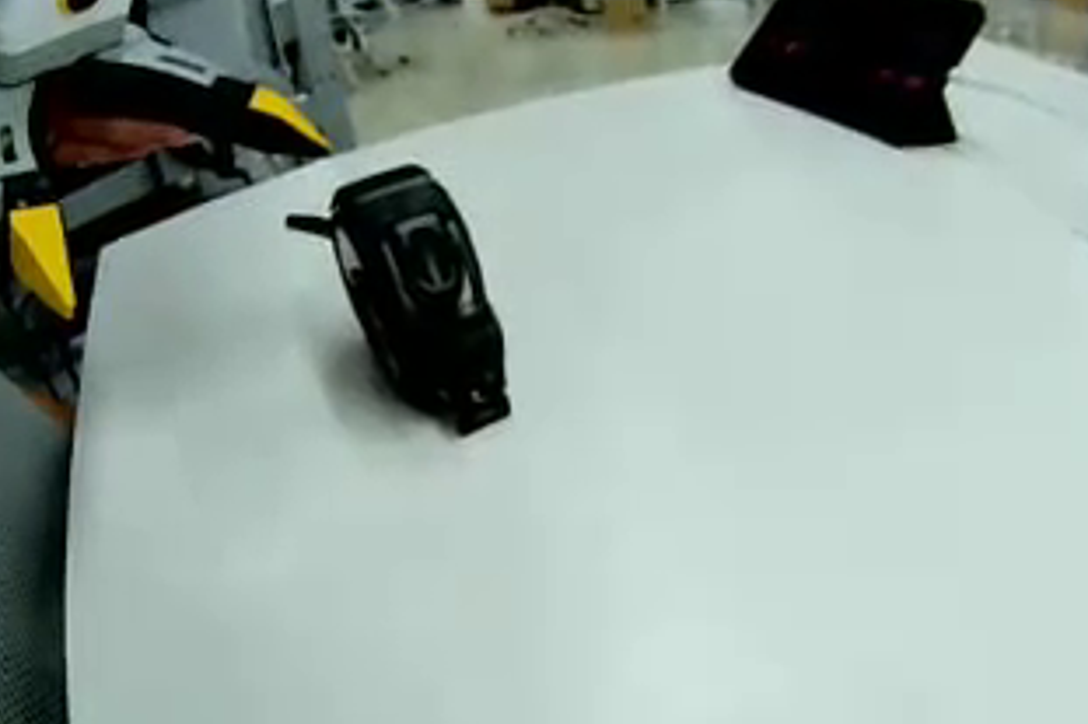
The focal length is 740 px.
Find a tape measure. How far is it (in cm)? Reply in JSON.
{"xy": [425, 299], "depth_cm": 27.7}
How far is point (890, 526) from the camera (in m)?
0.217
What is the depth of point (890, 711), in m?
0.169
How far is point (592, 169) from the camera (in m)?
0.489
